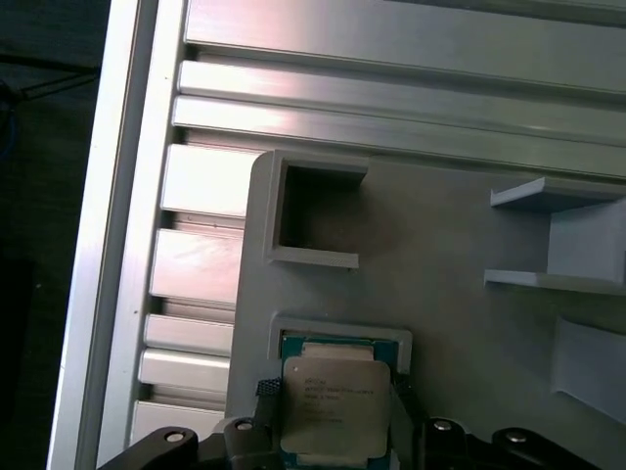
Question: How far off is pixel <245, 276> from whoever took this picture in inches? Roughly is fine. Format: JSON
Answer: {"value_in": 7}

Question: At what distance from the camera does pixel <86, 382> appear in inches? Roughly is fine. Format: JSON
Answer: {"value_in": 7}

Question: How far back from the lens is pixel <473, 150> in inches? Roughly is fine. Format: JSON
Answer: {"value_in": 7}

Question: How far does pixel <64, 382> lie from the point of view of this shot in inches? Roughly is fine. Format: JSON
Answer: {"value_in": 7}

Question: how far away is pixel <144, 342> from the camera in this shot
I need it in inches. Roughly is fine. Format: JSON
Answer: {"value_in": 7}

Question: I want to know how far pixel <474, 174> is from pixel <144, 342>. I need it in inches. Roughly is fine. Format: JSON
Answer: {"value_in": 7}

